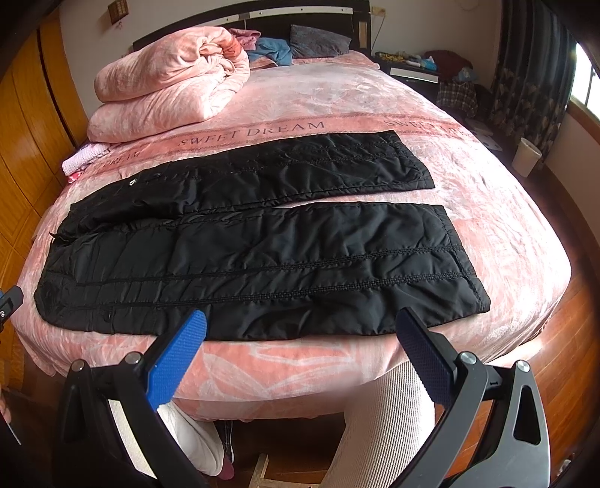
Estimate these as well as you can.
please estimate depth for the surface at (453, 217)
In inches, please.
Around 13.0 inches.
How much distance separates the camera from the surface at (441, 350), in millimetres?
Looks like 71 millimetres.
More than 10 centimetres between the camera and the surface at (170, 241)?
Yes
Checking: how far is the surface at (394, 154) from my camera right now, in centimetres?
40.7 centimetres or so.
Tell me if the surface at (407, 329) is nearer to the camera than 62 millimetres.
No
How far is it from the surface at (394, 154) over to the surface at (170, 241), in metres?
About 0.428 metres.
